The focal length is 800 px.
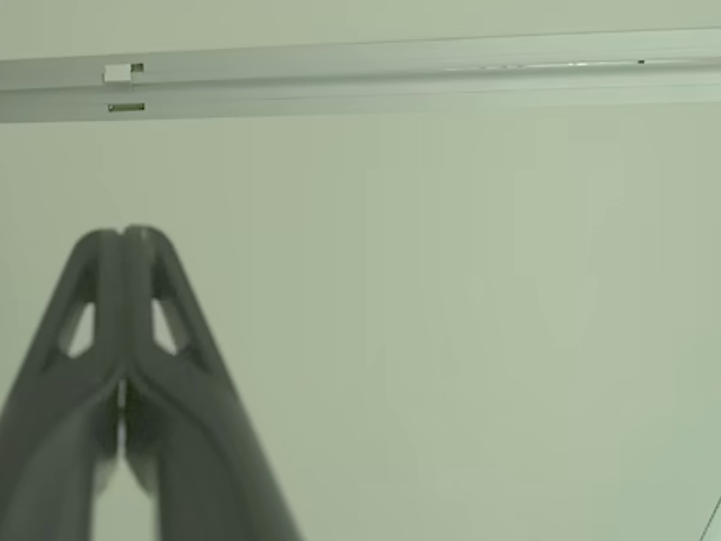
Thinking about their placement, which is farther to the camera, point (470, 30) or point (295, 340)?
point (295, 340)

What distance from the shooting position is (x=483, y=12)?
70.3 centimetres

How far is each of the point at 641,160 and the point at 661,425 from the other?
0.347m

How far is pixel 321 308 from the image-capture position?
84.7cm

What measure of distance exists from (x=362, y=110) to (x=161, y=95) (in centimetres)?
17.8

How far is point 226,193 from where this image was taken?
0.763m

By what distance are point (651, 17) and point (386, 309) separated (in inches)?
13.65

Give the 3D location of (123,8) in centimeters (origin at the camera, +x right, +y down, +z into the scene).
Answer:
(-19.7, -23.0, 65.8)

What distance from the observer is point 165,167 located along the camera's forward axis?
2.442 feet

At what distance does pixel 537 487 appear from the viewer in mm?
1051

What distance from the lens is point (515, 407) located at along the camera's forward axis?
3.157 ft

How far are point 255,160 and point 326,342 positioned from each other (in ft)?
0.740

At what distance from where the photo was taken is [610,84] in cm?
74.6

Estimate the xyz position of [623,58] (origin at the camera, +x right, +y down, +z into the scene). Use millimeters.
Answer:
(211, -179, 741)

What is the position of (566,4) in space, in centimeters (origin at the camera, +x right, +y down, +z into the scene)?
(16.3, -21.9, 71.2)

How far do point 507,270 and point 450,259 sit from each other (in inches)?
2.24

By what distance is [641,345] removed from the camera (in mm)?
936

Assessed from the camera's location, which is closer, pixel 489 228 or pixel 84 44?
pixel 84 44

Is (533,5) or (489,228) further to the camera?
(489,228)

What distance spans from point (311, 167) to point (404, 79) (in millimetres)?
113

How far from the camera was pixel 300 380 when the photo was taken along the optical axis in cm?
89.9
